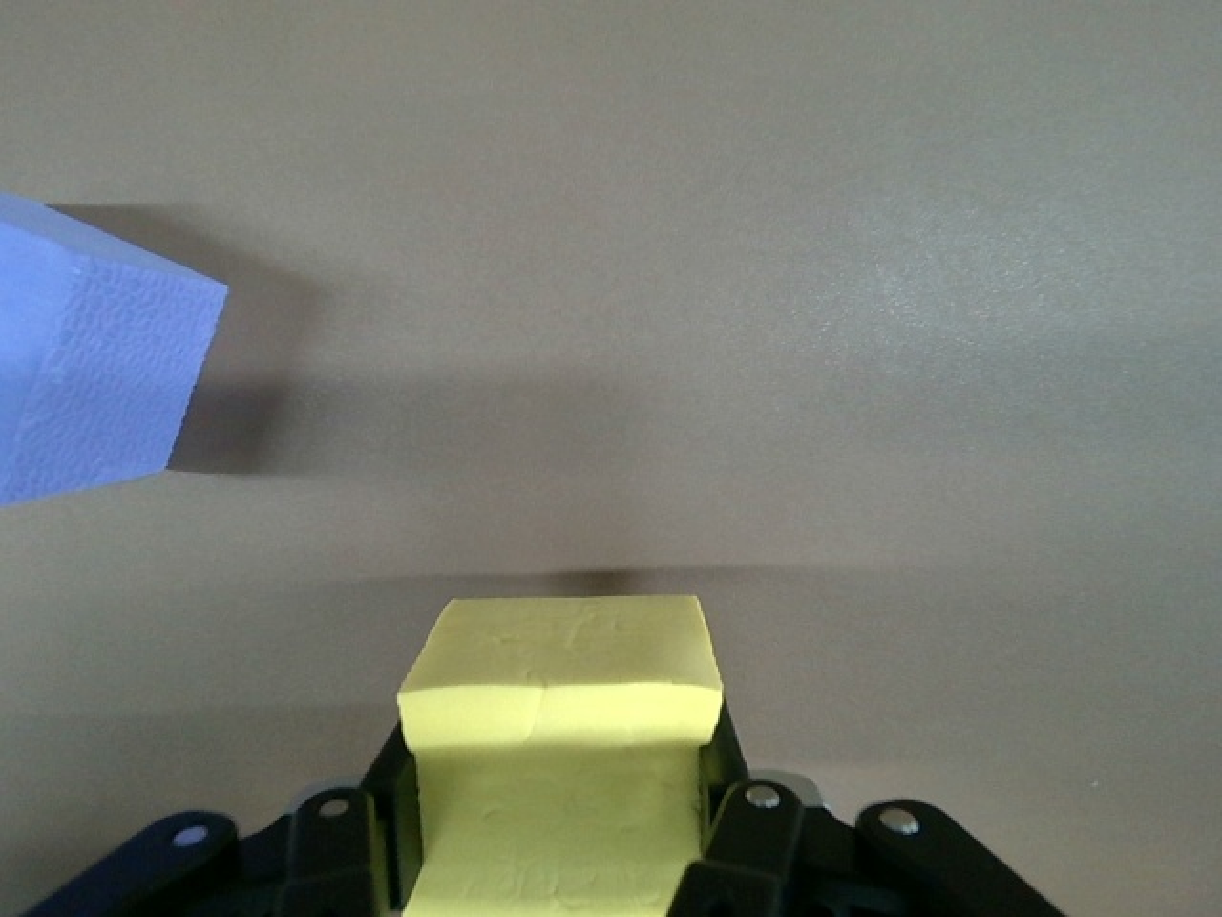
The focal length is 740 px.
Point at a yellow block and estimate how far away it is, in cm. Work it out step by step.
Position in the image: (558, 715)
Edges: (417, 756), (695, 756)
Span in the image = 695 - 417 = 278 px
Real span ≈ 5.0 cm
Distance = focal length * real span / span in the image = 740 * 5.0 / 278 = 13.3 cm
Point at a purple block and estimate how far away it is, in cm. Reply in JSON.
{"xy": [107, 325], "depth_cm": 17.3}
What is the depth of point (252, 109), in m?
0.209
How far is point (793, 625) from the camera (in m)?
0.225
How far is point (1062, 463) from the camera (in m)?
0.217
